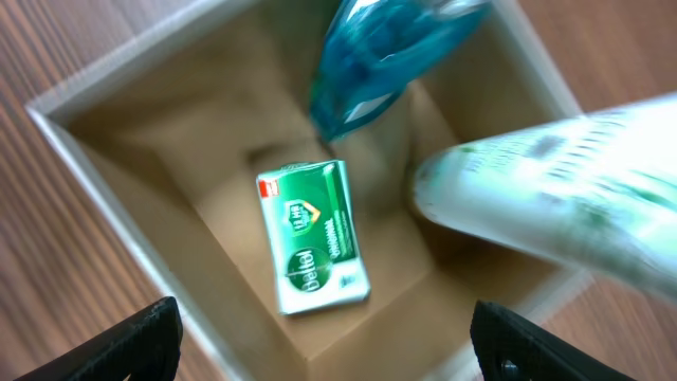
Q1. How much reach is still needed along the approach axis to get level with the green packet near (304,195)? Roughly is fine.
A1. I'd say 117 mm.

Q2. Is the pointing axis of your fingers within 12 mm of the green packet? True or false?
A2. false

